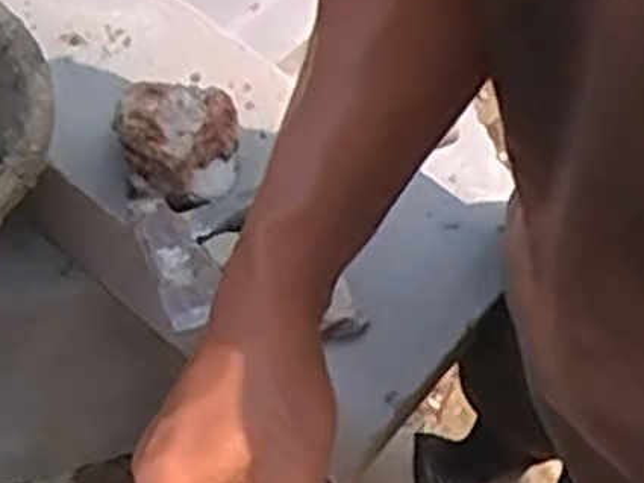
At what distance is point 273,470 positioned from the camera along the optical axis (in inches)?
14.82

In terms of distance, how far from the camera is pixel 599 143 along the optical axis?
0.368 m

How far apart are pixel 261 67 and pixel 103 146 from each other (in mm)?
142

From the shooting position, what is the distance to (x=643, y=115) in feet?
1.116

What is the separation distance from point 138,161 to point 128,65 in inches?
5.70

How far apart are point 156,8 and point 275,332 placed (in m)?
0.509

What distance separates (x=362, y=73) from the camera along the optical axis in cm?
38.9

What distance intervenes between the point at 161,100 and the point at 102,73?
0.124m

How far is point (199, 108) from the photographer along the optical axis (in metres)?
0.694

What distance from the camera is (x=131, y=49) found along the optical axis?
809 mm

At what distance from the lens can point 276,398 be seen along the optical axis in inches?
15.01

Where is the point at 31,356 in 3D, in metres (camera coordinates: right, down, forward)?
(-0.242, 0.095, 0.853)

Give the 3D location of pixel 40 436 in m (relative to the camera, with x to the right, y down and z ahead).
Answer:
(-0.274, 0.189, 1.003)

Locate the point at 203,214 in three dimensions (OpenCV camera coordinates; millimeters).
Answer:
(-80, -19, 697)

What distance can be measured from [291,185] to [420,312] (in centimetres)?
33.3

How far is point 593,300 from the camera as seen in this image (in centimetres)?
41.8

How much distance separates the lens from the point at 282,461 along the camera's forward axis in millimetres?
378
